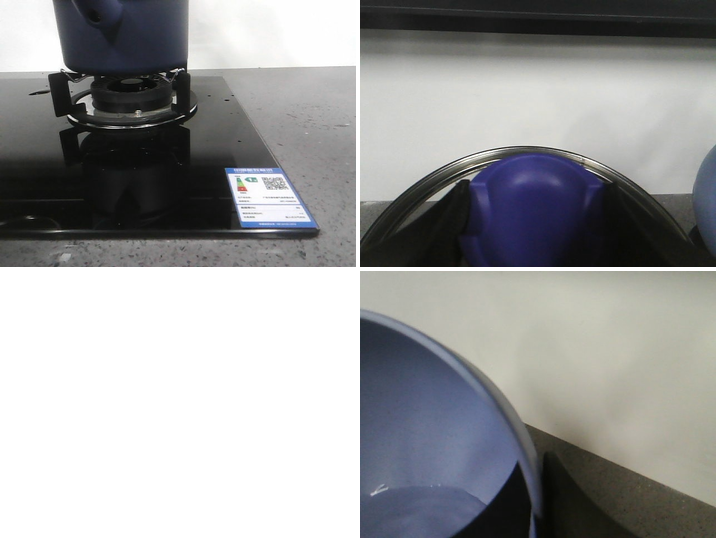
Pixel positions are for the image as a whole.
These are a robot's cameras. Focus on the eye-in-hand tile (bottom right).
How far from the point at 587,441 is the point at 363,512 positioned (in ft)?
0.98

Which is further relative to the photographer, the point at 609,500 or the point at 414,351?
the point at 609,500

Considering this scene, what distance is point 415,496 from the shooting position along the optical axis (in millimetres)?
153

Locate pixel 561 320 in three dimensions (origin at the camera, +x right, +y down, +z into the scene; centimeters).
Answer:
(2.4, -8.9, 31.0)

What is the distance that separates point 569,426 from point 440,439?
0.894ft

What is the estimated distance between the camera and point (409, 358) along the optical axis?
0.13 metres

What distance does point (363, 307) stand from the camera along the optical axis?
0.51 m

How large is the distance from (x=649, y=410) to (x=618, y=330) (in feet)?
0.33

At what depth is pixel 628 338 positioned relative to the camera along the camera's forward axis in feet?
0.92

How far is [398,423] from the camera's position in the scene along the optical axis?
14.9 centimetres

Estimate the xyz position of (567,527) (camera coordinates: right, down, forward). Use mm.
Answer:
(6, 30, 64)

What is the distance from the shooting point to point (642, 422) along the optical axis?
32.9 centimetres

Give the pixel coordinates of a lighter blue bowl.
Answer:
(421, 432)

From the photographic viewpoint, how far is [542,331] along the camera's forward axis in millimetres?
332

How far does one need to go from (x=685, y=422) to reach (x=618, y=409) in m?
0.07

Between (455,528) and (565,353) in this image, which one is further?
(565,353)

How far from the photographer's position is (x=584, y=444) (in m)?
0.40

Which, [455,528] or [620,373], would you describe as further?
[620,373]
